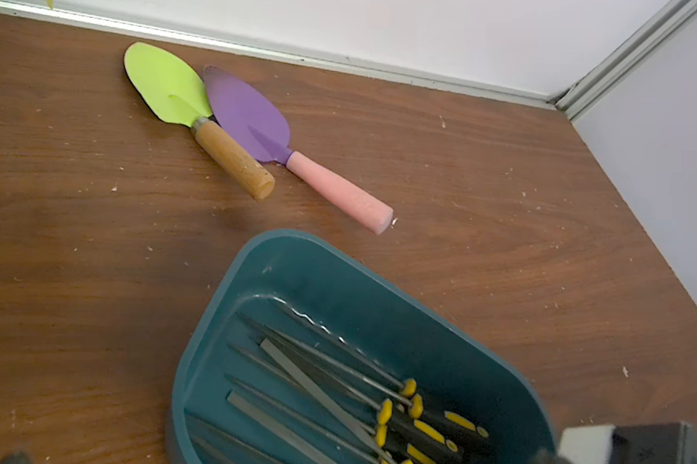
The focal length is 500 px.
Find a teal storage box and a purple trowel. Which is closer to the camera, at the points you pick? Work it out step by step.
Teal storage box: at (291, 267), depth ~ 35.9 cm
Purple trowel: at (246, 112), depth ~ 47.6 cm
Comparison: 35.9 < 47.6
Closer to the camera: teal storage box
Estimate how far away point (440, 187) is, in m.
0.55
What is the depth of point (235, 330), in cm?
35.2
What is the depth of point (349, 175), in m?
0.50
